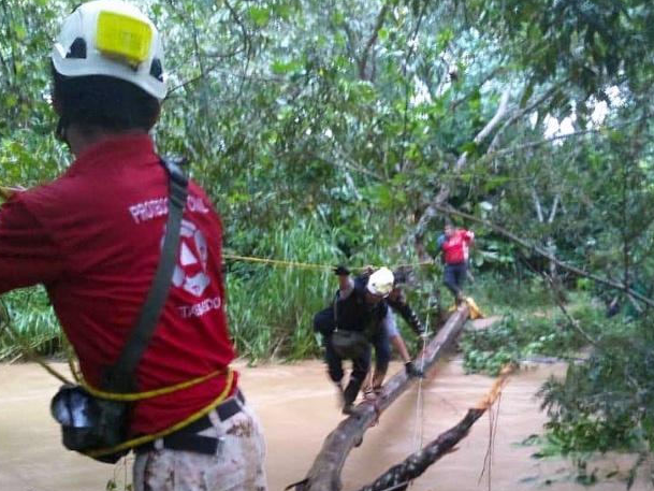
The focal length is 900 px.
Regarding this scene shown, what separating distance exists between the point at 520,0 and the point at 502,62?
5.39ft

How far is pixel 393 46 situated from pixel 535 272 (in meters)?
2.68

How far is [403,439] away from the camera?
822cm

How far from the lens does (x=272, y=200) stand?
21.7 feet

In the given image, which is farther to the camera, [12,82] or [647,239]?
[12,82]

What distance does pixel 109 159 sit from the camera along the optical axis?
1.83m

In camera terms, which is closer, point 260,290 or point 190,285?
point 190,285

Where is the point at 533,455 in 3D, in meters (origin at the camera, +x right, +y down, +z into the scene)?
(1.64, 1.67, 7.13)

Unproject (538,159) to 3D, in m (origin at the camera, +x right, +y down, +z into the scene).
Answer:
(1.24, -0.50, 5.27)

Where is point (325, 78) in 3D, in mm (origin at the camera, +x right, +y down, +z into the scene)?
(-7, -1138, 6143)

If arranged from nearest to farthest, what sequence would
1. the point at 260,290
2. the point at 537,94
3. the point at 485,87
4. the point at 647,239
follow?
1. the point at 647,239
2. the point at 537,94
3. the point at 485,87
4. the point at 260,290

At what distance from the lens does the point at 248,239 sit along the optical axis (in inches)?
377

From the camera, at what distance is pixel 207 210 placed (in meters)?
2.01

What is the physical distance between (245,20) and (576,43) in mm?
2445

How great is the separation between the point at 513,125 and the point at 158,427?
5.70 metres

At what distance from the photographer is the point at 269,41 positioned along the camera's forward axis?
6267mm

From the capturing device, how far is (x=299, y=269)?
12190 millimetres

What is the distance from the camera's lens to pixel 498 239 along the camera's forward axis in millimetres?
9301

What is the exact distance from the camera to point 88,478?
7.26 metres

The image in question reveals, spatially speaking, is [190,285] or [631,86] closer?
[190,285]

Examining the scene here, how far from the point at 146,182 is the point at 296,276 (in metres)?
10.6

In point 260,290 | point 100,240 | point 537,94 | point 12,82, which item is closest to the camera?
point 100,240

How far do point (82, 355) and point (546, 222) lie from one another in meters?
3.52
